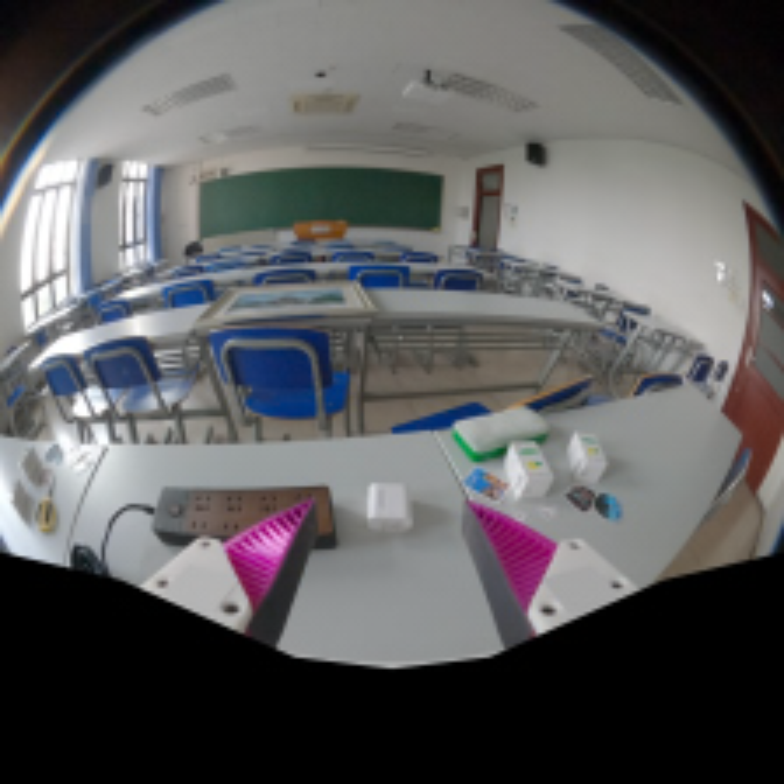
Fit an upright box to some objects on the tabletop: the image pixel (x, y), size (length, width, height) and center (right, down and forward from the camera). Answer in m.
- small white box: [386, 502], [0.049, 0.048, 0.026], [-0.003, 0.136, 0.340] m

